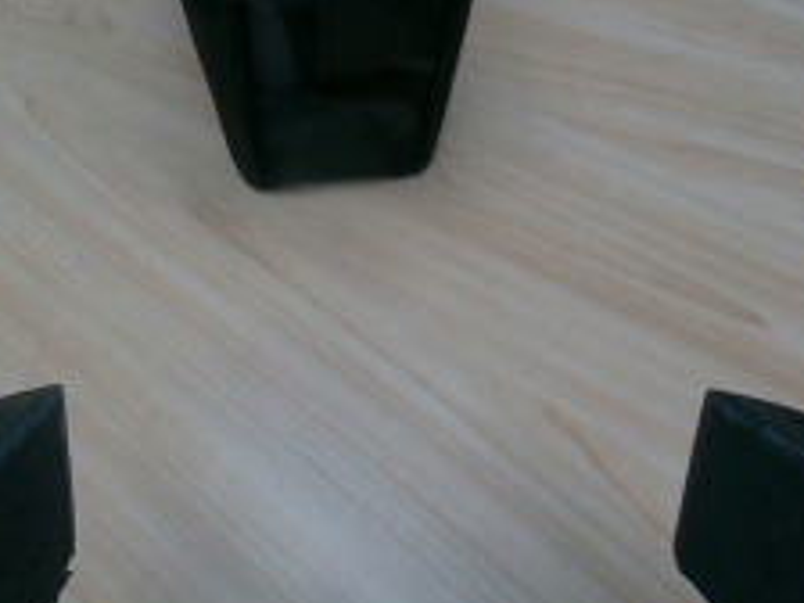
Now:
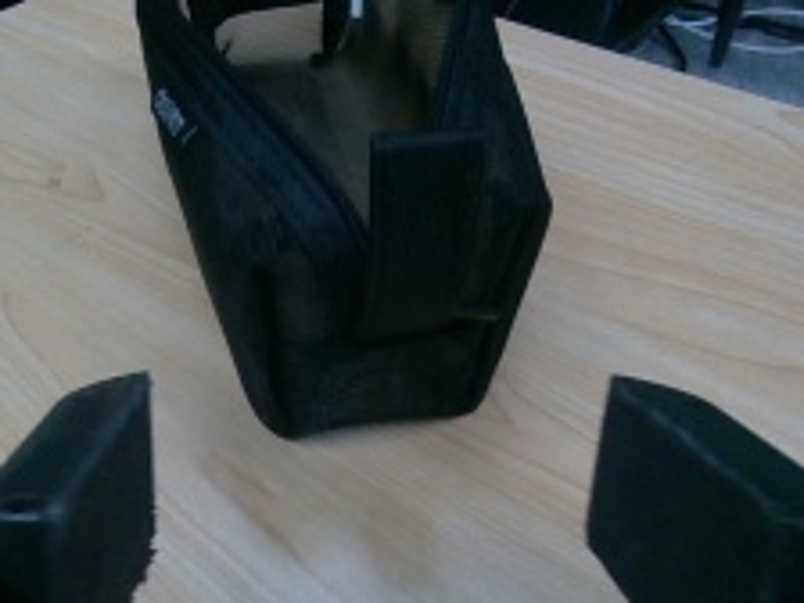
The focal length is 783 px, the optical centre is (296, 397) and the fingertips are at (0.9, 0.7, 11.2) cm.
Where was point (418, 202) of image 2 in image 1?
out of view
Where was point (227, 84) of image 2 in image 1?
out of view
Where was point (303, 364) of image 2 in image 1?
[275, 110]
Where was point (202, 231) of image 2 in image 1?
out of view
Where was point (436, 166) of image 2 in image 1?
out of view
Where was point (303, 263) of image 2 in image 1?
[272, 3]
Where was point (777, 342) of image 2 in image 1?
[683, 129]
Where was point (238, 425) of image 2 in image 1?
[224, 183]
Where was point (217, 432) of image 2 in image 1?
[206, 188]
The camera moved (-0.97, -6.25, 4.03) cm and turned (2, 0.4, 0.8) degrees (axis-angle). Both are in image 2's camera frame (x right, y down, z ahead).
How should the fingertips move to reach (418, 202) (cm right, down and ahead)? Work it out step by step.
In image 1: out of view, so can't triangulate
Depth by eye: about 13.2 cm
Right of the camera = (x - centre x) * depth / focal length = (418 - 296) * 13.2 / 783 = 2.1 cm
Down from the camera = (y - centre y) * depth / focal length = (202 - 397) * 13.2 / 783 = -3.3 cm
Offset = (right, down, depth) - fingertips = (2.1, -3.3, 13.2) - (0.9, 0.7, 11.2) = (1.2, -4.0, 2.0) cm
Between the fingers? no
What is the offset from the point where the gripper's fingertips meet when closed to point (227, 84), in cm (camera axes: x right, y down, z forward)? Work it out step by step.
In image 1: out of view, so can't triangulate
Depth by eye: about 16.3 cm
Right of the camera = (x - centre x) * depth / focal length = (227 - 296) * 16.3 / 783 = -1.4 cm
Down from the camera = (y - centre y) * depth / focal length = (84 - 397) * 16.3 / 783 = -6.5 cm
Offset = (right, down, depth) - fingertips = (-1.4, -6.5, 16.3) - (0.9, 0.7, 11.2) = (-2.3, -7.2, 5.1) cm
Between the fingers? no
